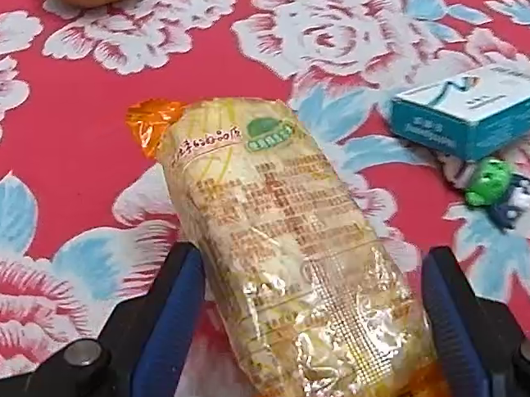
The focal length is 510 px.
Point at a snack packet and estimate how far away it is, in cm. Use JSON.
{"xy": [326, 325], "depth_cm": 10.1}
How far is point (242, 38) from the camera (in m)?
0.276
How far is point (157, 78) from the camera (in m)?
0.239
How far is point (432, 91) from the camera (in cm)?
24.2
